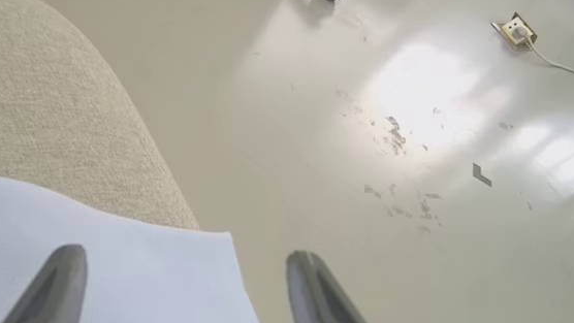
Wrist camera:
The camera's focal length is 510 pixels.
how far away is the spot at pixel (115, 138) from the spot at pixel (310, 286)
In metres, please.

0.211 metres

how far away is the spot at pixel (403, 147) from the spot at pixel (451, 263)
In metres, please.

0.259 metres

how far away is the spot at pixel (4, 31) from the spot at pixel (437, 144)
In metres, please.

1.011 metres

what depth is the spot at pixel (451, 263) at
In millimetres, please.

973 millimetres

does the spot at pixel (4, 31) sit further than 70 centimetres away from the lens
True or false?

false

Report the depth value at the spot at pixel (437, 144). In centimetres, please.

117.8 centimetres

